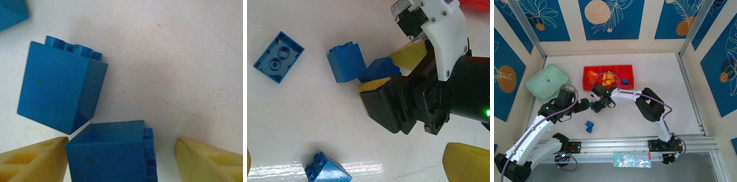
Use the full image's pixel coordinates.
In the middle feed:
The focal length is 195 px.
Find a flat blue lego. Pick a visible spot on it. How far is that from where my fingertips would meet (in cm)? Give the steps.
Where the fingertips would meet: at (346, 153), depth ≈ 9.4 cm
Flat blue lego: at (279, 57), depth ≈ 20.5 cm
Ahead = object depth - fingertip depth = 20.5 - 9.4 = 11.1 cm
Right of the fingertips ≈ -6.9 cm
Down from the fingertips ≈ -6.0 cm
Straight-line distance = √(ahead² + right² + down²) = √(11.1² + (-6.9)² + (-6.0)²) = 14.4 cm
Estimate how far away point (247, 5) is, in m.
0.21
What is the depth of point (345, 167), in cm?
25.1
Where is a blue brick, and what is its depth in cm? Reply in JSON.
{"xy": [328, 176], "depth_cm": 21.1}
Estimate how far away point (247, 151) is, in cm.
9.3
